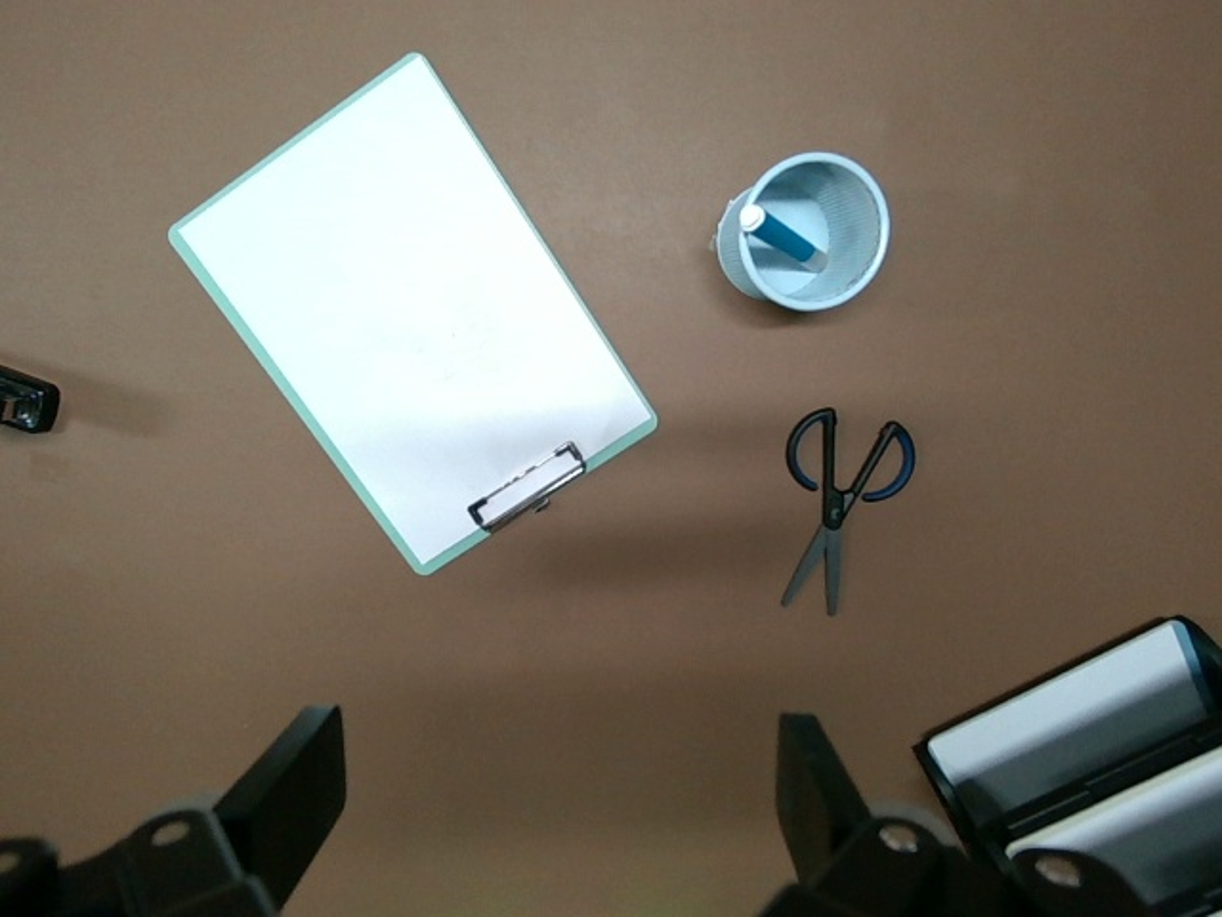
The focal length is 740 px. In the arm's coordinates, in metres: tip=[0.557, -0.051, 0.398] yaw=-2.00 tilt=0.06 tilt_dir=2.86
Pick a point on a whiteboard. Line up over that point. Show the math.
Whiteboard: pixel (371, 258)
Where the gripper would land: (591, 448)
Error right in the image ≈ -0.155 m
Error up in the image ≈ 0.141 m
Image right, in the arm's axes = (cos(yaw), sin(yaw)) = (cos(-2.00), sin(-2.00)) = (-0.416, -0.909)
Image up, in the arm's axes = (-sin(yaw), cos(yaw)) = (0.909, -0.416)
Move = error right × image right + error up × image up = -0.155 × (-0.416, -0.909) + 0.141 × (0.909, -0.416) = (0.193, 0.082) m
New position = tip + move = (0.557, -0.051) + (0.193, 0.082) = (0.750, 0.031) m
Distance to move = √(0.193² + 0.082²) = 0.210 m
Lined up before moving (within 0.02 m)? 0.210 ≥ 0.02, so no
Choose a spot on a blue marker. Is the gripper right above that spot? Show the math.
Blue marker: pixel (757, 220)
Where the gripper would land: (591, 448)
Error right in the image ≈ 0.097 m
Error up in the image ≈ 0.148 m
Image right, in the arm's axes = (cos(yaw), sin(yaw)) = (cos(-2.00), sin(-2.00)) = (-0.416, -0.909)
Image up, in the arm's axes = (-sin(yaw), cos(yaw)) = (0.909, -0.416)
Move = error right × image right + error up × image up = 0.097 × (-0.416, -0.909) + 0.148 × (0.909, -0.416) = (0.094, -0.150) m
New position = tip + move = (0.557, -0.051) + (0.094, -0.150) = (0.651, -0.201) m
Distance to move = √(0.094² + (-0.150)²) = 0.177 m
Lined up (within 0.02 m)? 0.177 ≥ 0.02, so no
